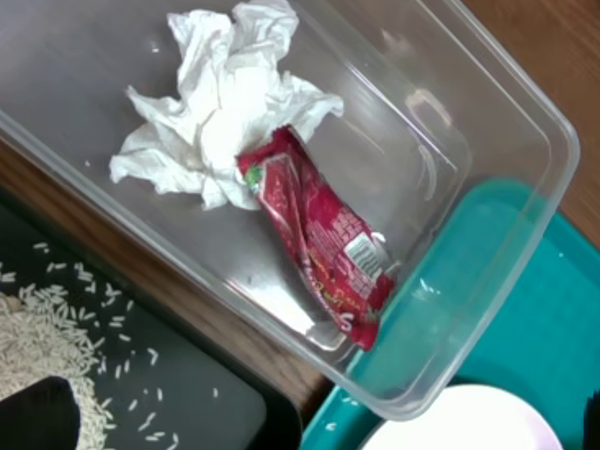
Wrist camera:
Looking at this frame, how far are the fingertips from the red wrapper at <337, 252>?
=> 22.5 cm.
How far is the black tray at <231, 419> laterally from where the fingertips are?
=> Left 6.1 cm.
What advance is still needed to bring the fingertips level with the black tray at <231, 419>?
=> 16.0 cm.
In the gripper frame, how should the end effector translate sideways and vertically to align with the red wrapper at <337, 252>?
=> Right 0.2 cm / down 8.6 cm.
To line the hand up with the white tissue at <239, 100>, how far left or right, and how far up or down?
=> Left 4.9 cm / up 0.6 cm.
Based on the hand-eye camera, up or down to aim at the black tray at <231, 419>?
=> Down.
